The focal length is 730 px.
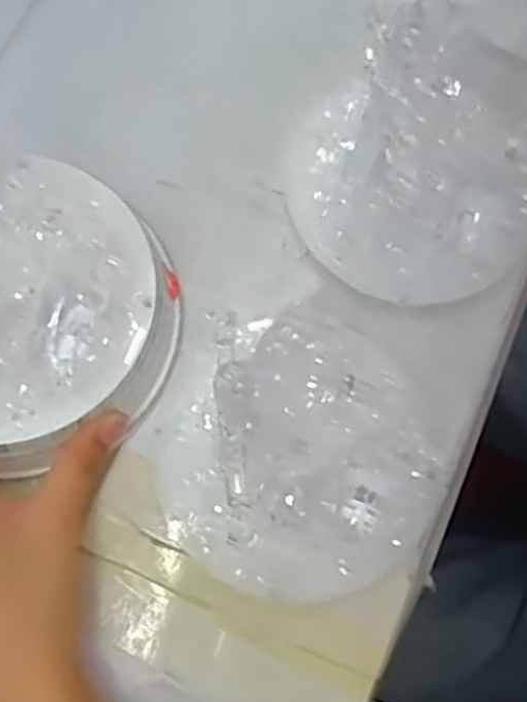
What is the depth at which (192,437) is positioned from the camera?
0.34 metres

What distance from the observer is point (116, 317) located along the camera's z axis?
1.060 feet

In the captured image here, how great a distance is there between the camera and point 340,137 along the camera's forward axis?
15.28 inches

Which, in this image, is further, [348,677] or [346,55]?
[346,55]

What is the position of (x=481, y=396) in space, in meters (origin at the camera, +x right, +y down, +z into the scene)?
(0.107, 0.022, 0.361)

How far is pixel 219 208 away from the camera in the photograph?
385mm

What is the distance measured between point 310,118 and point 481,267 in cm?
12.1

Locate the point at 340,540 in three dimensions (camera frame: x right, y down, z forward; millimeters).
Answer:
(35, 85, 327)

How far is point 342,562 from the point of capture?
1.072ft

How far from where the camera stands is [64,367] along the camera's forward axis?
31.4 cm

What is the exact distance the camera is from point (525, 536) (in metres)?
0.52

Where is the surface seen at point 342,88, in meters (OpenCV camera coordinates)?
(0.043, -0.141, 0.400)

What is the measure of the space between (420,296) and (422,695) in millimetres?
313

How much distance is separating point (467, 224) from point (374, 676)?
222 mm

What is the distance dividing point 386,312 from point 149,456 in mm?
135

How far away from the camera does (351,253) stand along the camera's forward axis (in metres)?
0.37

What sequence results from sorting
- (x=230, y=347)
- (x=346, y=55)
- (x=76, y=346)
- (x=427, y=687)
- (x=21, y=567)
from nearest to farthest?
(x=21, y=567) → (x=76, y=346) → (x=230, y=347) → (x=346, y=55) → (x=427, y=687)

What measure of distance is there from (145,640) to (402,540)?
12.5 cm

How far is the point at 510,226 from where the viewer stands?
375mm

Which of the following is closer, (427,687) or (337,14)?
(337,14)

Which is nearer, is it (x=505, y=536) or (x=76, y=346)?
(x=76, y=346)

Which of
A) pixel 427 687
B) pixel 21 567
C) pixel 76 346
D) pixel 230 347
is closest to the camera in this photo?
pixel 21 567

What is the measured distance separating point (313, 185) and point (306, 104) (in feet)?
0.17
